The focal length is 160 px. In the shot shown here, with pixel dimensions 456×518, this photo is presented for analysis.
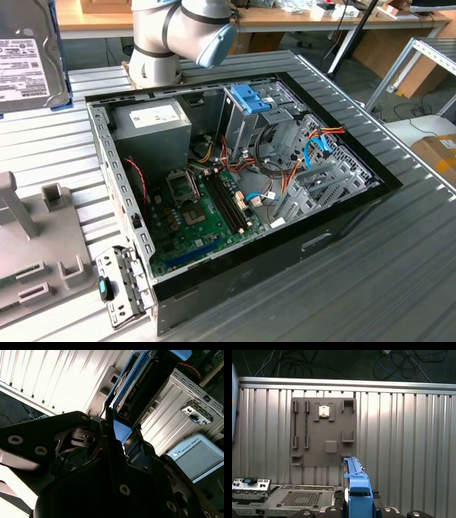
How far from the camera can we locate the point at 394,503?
0.501 meters

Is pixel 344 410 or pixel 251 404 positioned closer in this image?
pixel 344 410

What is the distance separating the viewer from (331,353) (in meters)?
1.341

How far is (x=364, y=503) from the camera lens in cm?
12.8

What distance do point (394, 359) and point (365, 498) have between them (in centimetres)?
147.6

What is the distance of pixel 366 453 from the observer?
50.4 centimetres

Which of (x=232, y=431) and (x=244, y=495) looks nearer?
(x=244, y=495)

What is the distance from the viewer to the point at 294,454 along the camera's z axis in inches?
18.02

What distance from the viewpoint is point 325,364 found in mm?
1339

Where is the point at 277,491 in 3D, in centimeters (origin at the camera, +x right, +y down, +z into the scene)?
(-18.1, 15.7, 42.0)

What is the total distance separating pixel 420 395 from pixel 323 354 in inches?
42.35

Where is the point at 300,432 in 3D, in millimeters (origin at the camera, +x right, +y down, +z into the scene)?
(-135, -5, 492)

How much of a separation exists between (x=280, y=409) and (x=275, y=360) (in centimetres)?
107.2

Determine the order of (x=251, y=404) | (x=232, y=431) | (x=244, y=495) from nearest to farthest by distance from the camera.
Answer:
(x=244, y=495), (x=232, y=431), (x=251, y=404)

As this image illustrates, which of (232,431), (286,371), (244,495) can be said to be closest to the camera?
(244,495)

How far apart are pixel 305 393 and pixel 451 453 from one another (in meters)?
0.520

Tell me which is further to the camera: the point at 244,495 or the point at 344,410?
the point at 344,410

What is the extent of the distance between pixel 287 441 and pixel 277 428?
5.4cm

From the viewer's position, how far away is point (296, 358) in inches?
52.72

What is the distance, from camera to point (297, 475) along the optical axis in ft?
1.628

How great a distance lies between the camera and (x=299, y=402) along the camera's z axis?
1.621 feet

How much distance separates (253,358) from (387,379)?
115.6cm

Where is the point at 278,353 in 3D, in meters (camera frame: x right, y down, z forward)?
(-0.555, -0.684, 1.342)
